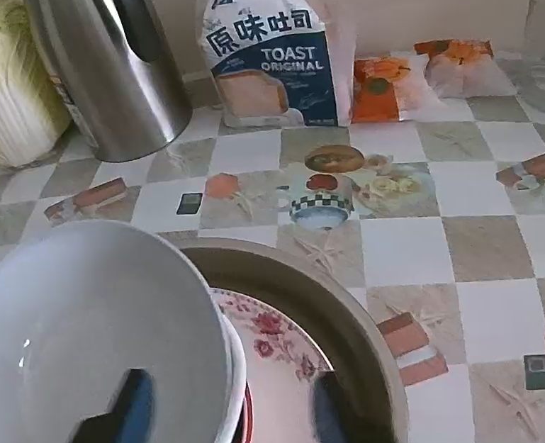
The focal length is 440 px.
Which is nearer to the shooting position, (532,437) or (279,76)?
(532,437)

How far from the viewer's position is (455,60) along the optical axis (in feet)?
1.348

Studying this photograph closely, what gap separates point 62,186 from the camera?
17.33 inches

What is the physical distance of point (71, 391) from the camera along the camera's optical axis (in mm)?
147

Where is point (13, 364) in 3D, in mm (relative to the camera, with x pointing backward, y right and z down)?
(-147, -105, 57)

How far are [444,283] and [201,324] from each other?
215 mm

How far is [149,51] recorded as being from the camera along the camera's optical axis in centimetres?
33.6

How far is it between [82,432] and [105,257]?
89mm

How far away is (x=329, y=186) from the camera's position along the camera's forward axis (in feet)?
1.212

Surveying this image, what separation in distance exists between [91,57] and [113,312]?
30.0cm

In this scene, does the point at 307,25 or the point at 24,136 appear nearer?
the point at 307,25

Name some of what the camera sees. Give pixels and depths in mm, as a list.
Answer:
- toast bag (269,49): 358 mm
- steel thermos jug (100,44): 359 mm
- white bowl (93,332): 159 mm
- metal pan (362,332): 224 mm

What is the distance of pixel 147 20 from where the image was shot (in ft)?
1.046

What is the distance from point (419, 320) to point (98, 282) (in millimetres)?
211

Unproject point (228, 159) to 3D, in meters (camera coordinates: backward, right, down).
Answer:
(-0.413, -0.041, -0.059)

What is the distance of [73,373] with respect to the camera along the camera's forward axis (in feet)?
0.496

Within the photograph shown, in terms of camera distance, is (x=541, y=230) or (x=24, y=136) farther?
(x=24, y=136)

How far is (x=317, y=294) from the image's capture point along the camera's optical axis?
9.65 inches
